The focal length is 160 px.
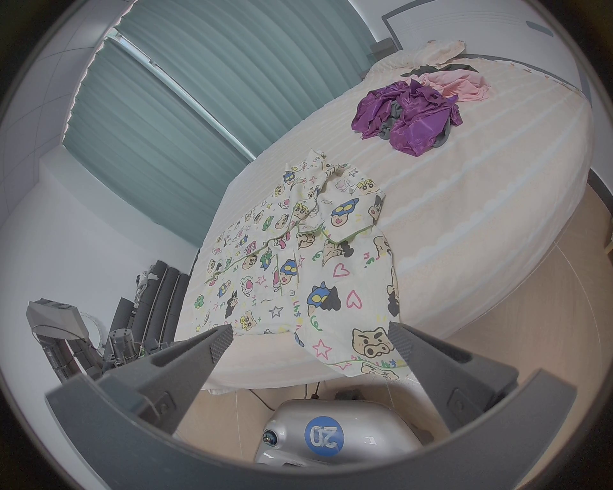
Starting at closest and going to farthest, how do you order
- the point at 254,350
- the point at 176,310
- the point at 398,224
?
the point at 398,224 < the point at 254,350 < the point at 176,310

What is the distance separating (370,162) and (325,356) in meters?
0.383

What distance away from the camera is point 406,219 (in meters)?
0.214

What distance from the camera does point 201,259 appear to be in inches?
28.71

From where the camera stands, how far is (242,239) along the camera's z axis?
1.686 ft

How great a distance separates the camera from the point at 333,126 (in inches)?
24.44

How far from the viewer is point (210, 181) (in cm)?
169.8

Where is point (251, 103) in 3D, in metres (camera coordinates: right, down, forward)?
(-0.512, -1.320, 1.200)

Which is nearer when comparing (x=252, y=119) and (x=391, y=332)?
(x=391, y=332)

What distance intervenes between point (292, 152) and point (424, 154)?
2.050ft

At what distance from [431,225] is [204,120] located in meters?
1.949

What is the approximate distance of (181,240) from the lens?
6.983 ft

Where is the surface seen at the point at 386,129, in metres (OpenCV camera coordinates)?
(0.196, -0.287, 0.331)

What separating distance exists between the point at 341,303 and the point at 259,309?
16.1 cm

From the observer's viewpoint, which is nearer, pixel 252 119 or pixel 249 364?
pixel 249 364

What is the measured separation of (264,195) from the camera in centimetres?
61.2

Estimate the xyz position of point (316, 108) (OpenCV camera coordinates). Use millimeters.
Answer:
(98, -1351, 1338)

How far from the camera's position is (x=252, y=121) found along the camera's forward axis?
1.318 metres

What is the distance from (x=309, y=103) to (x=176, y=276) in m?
2.552

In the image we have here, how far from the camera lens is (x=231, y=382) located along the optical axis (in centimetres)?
32.0

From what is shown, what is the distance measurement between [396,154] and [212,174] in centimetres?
194.2

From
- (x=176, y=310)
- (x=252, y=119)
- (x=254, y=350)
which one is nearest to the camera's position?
(x=254, y=350)
